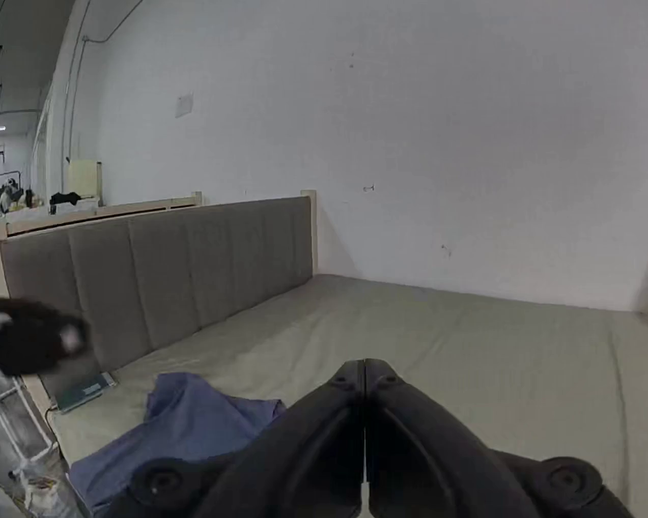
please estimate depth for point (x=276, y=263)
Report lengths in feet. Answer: around 3.4 feet
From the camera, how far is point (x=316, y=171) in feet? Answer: around 4.1 feet
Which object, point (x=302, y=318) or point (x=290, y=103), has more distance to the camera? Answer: point (x=290, y=103)
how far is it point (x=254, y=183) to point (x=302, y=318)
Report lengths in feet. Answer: around 2.8 feet
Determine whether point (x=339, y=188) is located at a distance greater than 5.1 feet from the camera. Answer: no
